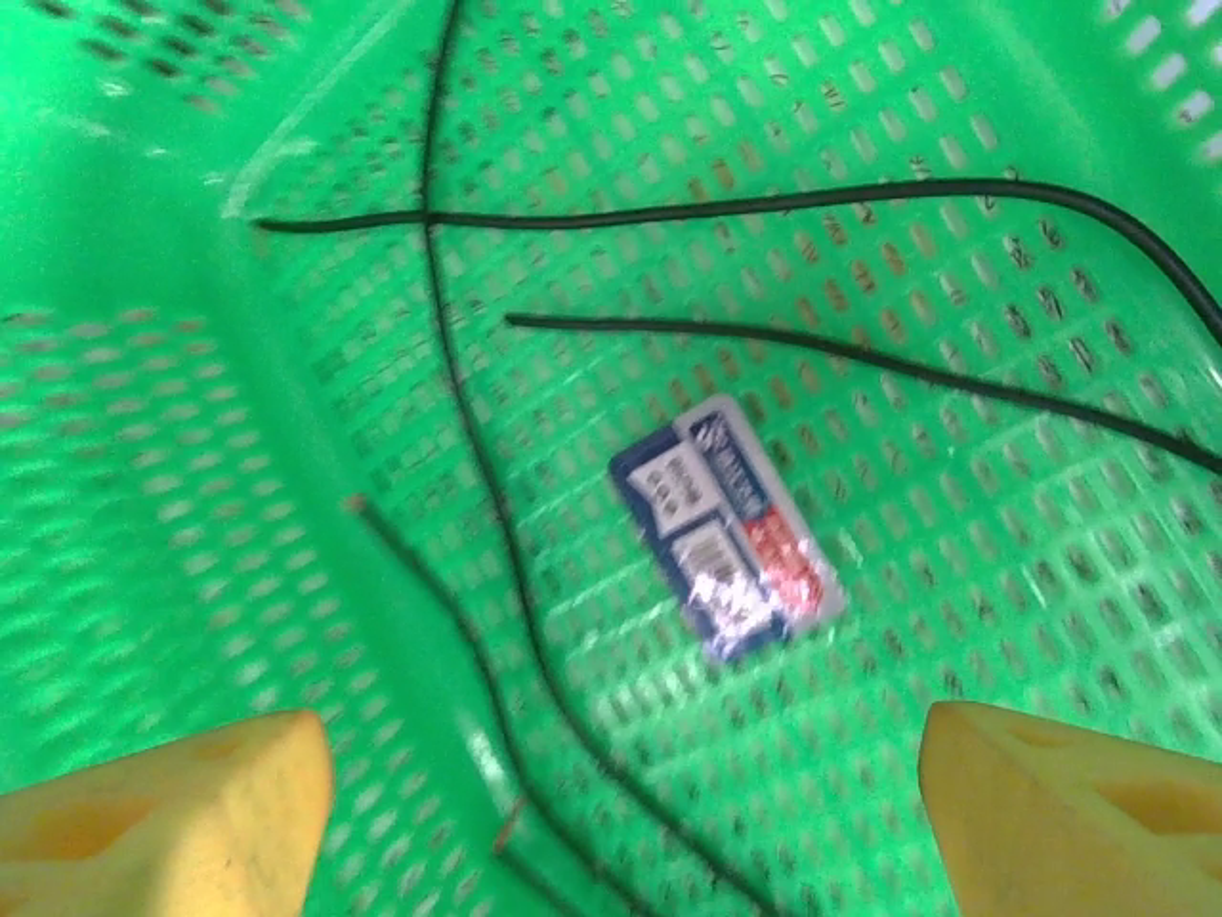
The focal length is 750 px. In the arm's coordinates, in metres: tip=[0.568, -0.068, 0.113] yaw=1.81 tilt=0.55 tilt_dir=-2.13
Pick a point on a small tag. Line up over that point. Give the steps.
Small tag: at (749, 572)
Where the gripper would land: (760, 600)
Offset right in the image ≈ -0.002 m
Offset up in the image ≈ 0.007 m
Image right, in the arm's axes = (cos(yaw), sin(yaw)) = (cos(1.81), sin(1.81)) = (-0.237, 0.972)
Image up, in the arm's axes = (-sin(yaw), cos(yaw)) = (-0.972, -0.237)
Move = offset right × image right + offset up × image up = -0.002 × (-0.237, 0.972) + 0.007 × (-0.972, -0.237) = (-0.006, -0.004) m
Target = tip + move = (0.568, -0.068) + (-0.006, -0.004) = (0.562, -0.072) m
Distance to move = √((-0.006)² + (-0.004)²) = 0.007 m
Lined up before the move (within 0.02 m)? 0.007 < 0.02, so yes
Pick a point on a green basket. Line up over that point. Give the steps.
Green basket: at (214, 377)
Where the gripper would land: (760, 600)
Offset right in the image ≈ -0.136 m
Offset up in the image ≈ 0.053 m
Image right, in the arm's axes = (cos(yaw), sin(yaw)) = (cos(1.81), sin(1.81)) = (-0.237, 0.972)
Image up, in the arm's axes = (-sin(yaw), cos(yaw)) = (-0.972, -0.237)
Move = offset right × image right + offset up × image up = -0.136 × (-0.237, 0.972) + 0.053 × (-0.972, -0.237) = (-0.019, -0.145) m
Target = tip + move = (0.568, -0.068) + (-0.019, -0.145) = (0.549, -0.213) m
Distance to move = √((-0.019)² + (-0.145)²) = 0.146 m
Lined up before the move (within 0.02 m)? 0.146 ≥ 0.02, so no
